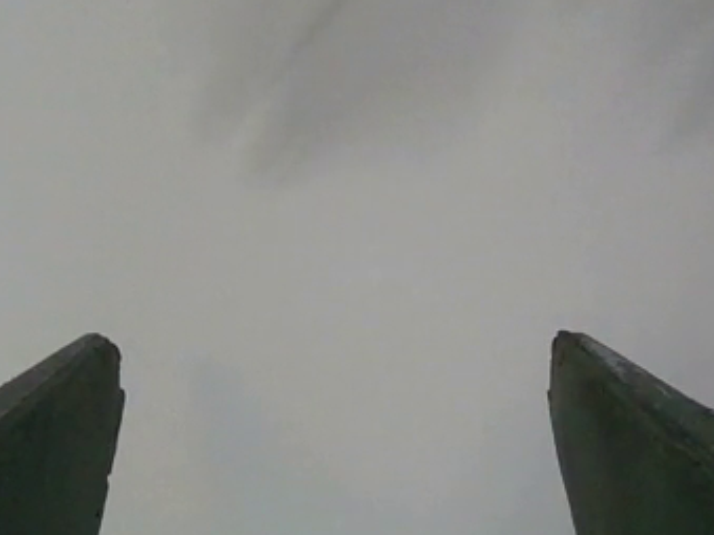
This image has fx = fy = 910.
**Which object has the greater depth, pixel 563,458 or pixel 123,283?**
pixel 123,283

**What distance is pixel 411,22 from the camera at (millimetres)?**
176

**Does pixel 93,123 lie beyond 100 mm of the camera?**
yes

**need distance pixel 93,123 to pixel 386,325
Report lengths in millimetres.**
74

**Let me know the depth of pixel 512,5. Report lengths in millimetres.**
177

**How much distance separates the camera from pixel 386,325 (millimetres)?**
197

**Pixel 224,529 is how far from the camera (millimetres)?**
210

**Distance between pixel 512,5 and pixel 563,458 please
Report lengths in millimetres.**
88

